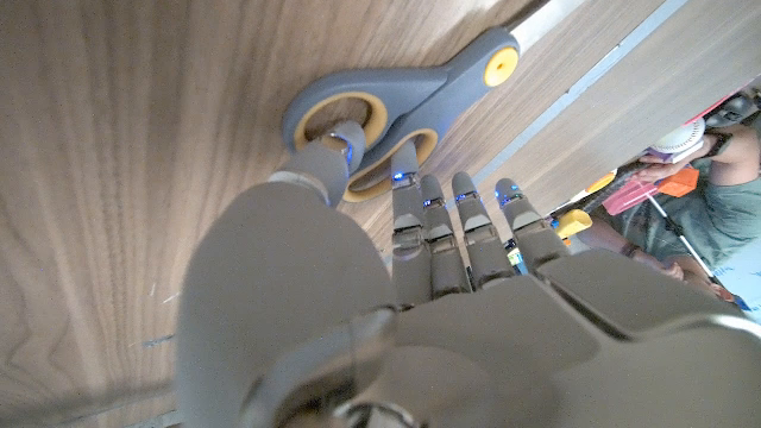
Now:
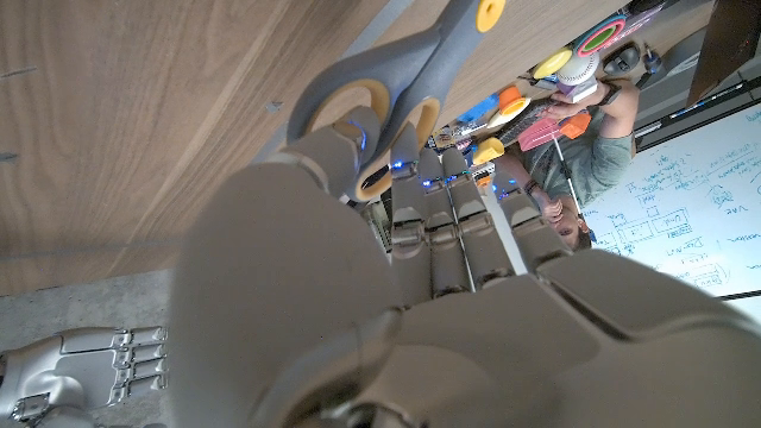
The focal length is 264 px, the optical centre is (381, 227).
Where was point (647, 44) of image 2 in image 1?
[756, 88]
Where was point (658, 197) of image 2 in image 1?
out of view
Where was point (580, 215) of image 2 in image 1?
[714, 279]
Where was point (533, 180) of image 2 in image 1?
[631, 242]
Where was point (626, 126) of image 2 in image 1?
[748, 170]
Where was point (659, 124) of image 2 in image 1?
out of view
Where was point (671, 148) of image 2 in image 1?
out of view
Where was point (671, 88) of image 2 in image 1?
out of view
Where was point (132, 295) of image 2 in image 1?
out of view
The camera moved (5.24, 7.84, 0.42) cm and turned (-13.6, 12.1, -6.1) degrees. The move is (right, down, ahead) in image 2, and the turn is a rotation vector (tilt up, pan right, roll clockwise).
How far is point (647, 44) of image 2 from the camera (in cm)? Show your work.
Same point in image 1: (756, 88)
Lens distortion: small, but non-square pixels can throw off triangulation
Depth ≈ 67.2 cm
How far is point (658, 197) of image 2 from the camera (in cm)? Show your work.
Same point in image 1: out of view, so can't triangulate
Depth ≈ 138.4 cm
